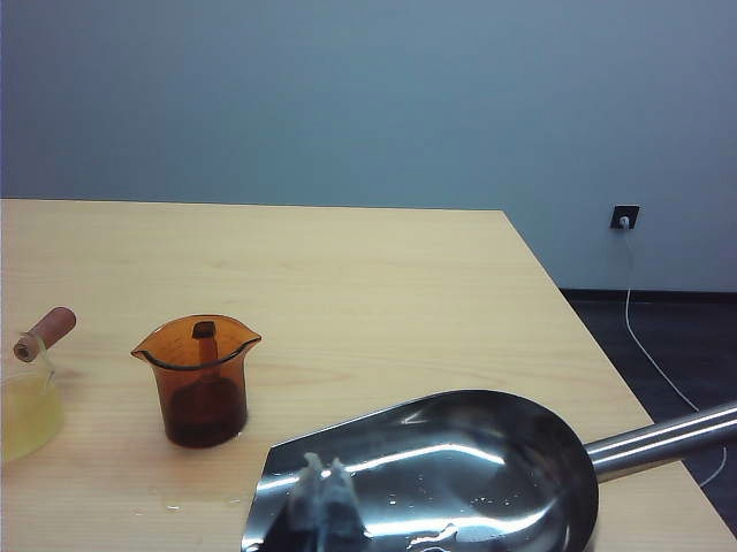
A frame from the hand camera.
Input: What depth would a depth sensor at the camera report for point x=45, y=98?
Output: The depth is 1.51 metres.
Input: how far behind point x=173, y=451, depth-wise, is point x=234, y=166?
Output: 1.33 metres behind.
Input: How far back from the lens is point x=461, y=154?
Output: Around 1.72 metres.
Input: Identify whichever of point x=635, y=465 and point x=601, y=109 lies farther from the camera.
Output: I think point x=601, y=109.
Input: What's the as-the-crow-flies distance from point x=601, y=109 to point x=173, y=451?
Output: Around 1.76 metres.
